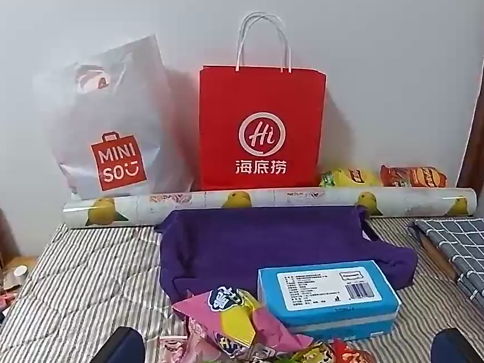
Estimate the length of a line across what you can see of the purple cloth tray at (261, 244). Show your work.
Actual size ≈ 34.5 cm
Opposite edges: (160, 258), (390, 243)
Apparent size = √((390 - 160)² + (258 - 243)²) = 230 px
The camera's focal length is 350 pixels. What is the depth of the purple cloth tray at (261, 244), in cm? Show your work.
Depth = focal length × actual size / apparent size = 350 × 34.5 / 230 = 52.5 cm
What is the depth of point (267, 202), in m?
0.62
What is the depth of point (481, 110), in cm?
75.8
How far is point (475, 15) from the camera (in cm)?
63.2
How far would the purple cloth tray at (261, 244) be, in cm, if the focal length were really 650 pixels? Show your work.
Depth = focal length × actual size / apparent size = 650 × 34.5 / 230 = 97.5 cm
